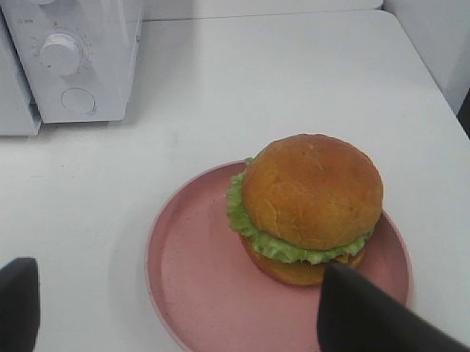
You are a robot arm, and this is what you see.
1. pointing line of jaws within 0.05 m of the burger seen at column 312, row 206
no
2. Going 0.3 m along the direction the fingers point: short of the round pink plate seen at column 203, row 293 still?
no
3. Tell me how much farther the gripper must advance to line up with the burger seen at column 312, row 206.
19.9 cm
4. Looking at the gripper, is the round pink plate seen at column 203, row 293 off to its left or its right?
right
